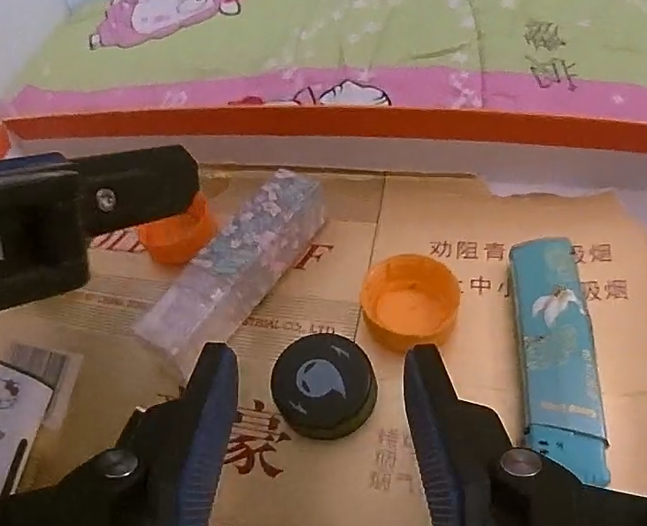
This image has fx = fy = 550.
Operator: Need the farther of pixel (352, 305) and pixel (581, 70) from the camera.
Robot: pixel (581, 70)
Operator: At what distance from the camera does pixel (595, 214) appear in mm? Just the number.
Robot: 179
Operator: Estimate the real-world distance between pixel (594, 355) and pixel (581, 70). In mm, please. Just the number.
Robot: 158
